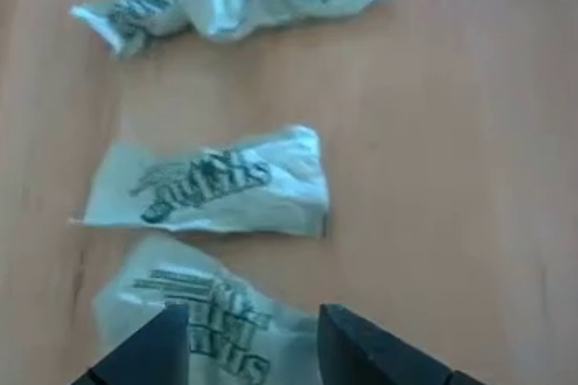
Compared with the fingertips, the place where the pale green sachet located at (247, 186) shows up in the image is higher.
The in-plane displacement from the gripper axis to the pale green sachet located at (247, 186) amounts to 0.003 metres to the left and 0.025 metres up.
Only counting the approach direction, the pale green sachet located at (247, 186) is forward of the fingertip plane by 0.022 metres.
